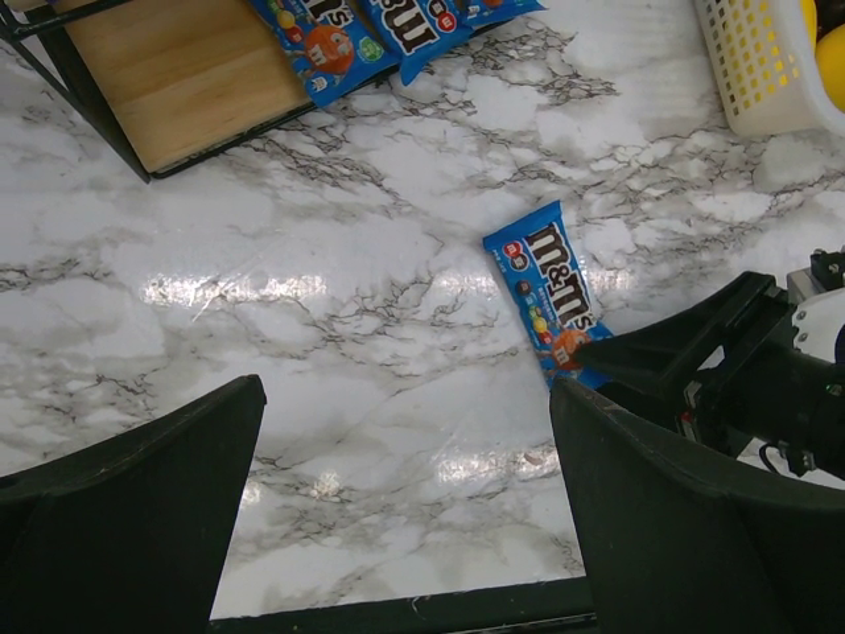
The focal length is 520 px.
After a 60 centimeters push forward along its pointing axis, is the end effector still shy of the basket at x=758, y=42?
nope
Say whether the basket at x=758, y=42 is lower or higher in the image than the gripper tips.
The basket at x=758, y=42 is higher in the image.
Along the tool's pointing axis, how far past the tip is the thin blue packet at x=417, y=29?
Approximately 28.8 centimeters.
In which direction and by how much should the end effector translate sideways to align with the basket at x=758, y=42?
Maybe 24.6 centimeters to the right.
